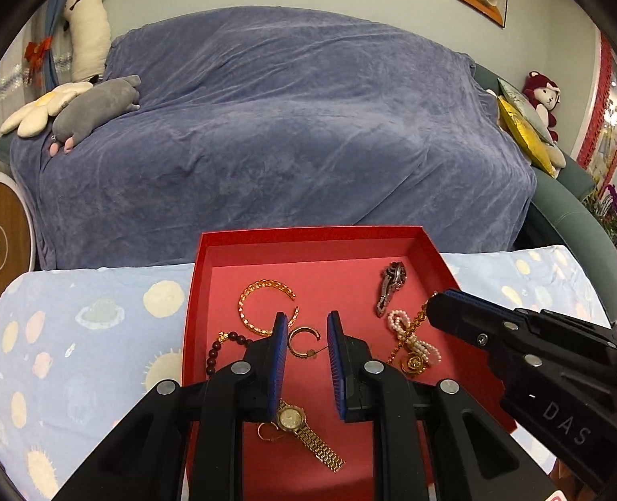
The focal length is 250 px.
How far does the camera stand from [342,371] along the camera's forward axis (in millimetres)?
78

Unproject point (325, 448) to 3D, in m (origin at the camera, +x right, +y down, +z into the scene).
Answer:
(0.012, 0.146, 0.141)

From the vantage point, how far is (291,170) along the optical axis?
0.644 m

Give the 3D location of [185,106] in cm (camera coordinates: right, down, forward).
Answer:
(-45.4, -53.4, 72.2)

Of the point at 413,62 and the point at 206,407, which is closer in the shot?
the point at 206,407

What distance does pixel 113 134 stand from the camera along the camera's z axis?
0.550m

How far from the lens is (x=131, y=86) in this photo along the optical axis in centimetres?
67.4

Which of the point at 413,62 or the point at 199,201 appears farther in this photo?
the point at 413,62

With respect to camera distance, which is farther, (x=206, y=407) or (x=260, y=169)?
(x=260, y=169)

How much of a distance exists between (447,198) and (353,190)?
0.346 meters

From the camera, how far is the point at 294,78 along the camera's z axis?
80.1 cm

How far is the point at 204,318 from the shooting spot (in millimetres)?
202

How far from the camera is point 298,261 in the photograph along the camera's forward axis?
0.888 ft

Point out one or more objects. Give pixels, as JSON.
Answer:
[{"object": "small open gold hoop", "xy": [303, 342]}]

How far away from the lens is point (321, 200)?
0.693 m

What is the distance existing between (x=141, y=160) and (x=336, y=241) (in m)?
0.630

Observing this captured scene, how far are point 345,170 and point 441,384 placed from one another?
656 millimetres

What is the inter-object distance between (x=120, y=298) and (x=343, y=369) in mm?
257
